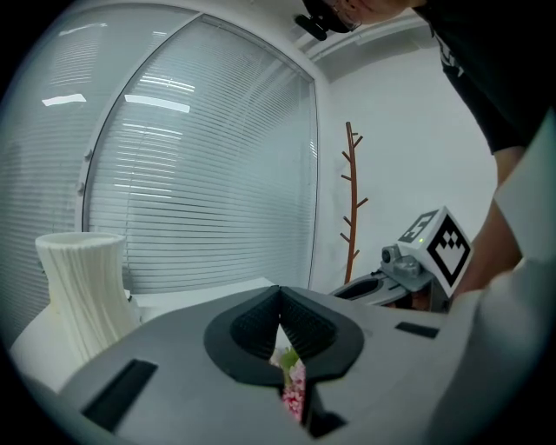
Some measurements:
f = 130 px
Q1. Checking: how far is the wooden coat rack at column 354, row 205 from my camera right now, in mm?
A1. 741mm

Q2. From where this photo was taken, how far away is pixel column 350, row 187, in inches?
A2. 36.0in

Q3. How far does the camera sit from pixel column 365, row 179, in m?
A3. 0.825m

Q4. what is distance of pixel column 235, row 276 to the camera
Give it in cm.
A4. 54.4cm

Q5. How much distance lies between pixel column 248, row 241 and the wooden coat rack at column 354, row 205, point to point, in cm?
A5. 64.9cm

